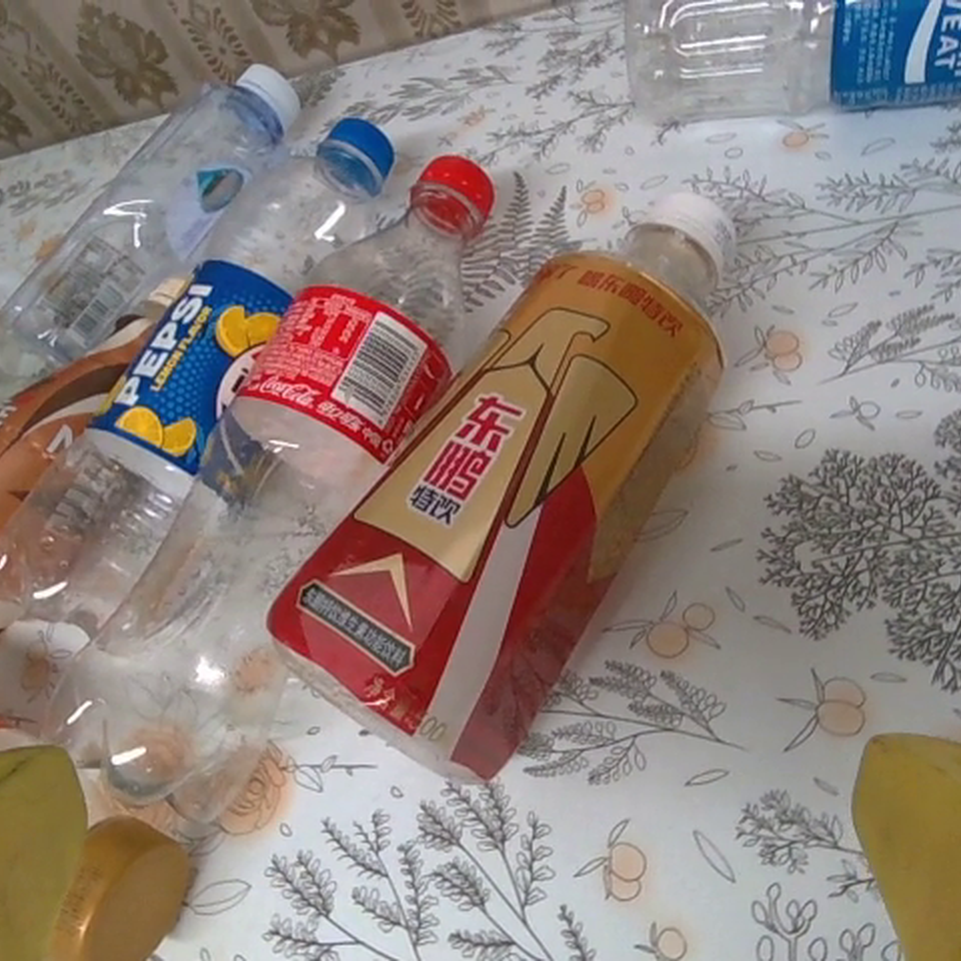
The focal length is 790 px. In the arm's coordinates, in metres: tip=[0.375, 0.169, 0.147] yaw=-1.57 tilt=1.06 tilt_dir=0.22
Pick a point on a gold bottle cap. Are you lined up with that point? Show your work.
Gold bottle cap: pixel (123, 891)
Going straight down, the gripper lands at: (651, 885)
Gap right in the picture: about -0.134 m
Gap up in the picture: about 0.002 m
Picture right, in the arm's axes = (cos(yaw), sin(yaw)) = (cos(-1.57), sin(-1.57)) = (0.001, -1.000)
Picture up, in the arm's axes = (-sin(yaw), cos(yaw)) = (1.000, 0.001)
Move = gap right * picture right + gap up * picture up = -0.134 * (0.001, -1.000) + 0.002 * (1.000, 0.001) = (0.002, 0.134) m
Target = tip + move = (0.375, 0.169) + (0.002, 0.134) = (0.377, 0.303) m
Length of the move = sqrt(0.002^2 + 0.134^2) = 0.134 m
Lined up (within 0.02 m)? 0.134 >= 0.02, so no
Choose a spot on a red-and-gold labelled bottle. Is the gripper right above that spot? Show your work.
Red-and-gold labelled bottle: pixel (515, 521)
Going straight down, the gripper lands at: (651, 885)
Gap right in the picture: about -0.011 m
Gap up in the picture: about 0.074 m
Picture right, in the arm's axes = (cos(yaw), sin(yaw)) = (cos(-1.57), sin(-1.57)) = (0.001, -1.000)
Picture up, in the arm's axes = (-sin(yaw), cos(yaw)) = (1.000, 0.001)
Move = gap right * picture right + gap up * picture up = -0.011 * (0.001, -1.000) + 0.074 * (1.000, 0.001) = (0.074, 0.011) m
Target = tip + move = (0.375, 0.169) + (0.074, 0.011) = (0.449, 0.180) m
Length of the move = sqrt(0.074^2 + 0.011^2) = 0.075 m
Lined up (within 0.02 m)? 0.075 >= 0.02, so no
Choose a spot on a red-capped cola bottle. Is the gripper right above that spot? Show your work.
Red-capped cola bottle: pixel (357, 361)
Going straight down, the gripper lands at: (651, 885)
Gap right in the picture: about -0.060 m
Gap up in the picture: about 0.143 m
Picture right, in the arm's axes = (cos(yaw), sin(yaw)) = (cos(-1.57), sin(-1.57)) = (0.001, -1.000)
Picture up, in the arm's axes = (-sin(yaw), cos(yaw)) = (1.000, 0.001)
Move = gap right * picture right + gap up * picture up = -0.060 * (0.001, -1.000) + 0.143 * (1.000, 0.001) = (0.143, 0.060) m
Target = tip + move = (0.375, 0.169) + (0.143, 0.060) = (0.518, 0.229) m
Length of the move = sqrt(0.143^2 + 0.060^2) = 0.155 m
Lined up (within 0.02 m)? 0.155 >= 0.02, so no
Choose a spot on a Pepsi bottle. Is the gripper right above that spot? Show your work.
Pepsi bottle: pixel (195, 383)
Going straight down, the gripper lands at: (651, 885)
Gap right in the picture: about -0.123 m
Gap up in the picture: about 0.155 m
Picture right, in the arm's axes = (cos(yaw), sin(yaw)) = (cos(-1.57), sin(-1.57)) = (0.001, -1.000)
Picture up, in the arm's axes = (-sin(yaw), cos(yaw)) = (1.000, 0.001)
Move = gap right * picture right + gap up * picture up = -0.123 * (0.001, -1.000) + 0.155 * (1.000, 0.001) = (0.155, 0.123) m
Target = tip + move = (0.375, 0.169) + (0.155, 0.123) = (0.530, 0.292) m
Length of the move = sqrt(0.155^2 + 0.123^2) = 0.198 m
Lined up (within 0.02 m)? 0.198 >= 0.02, so no
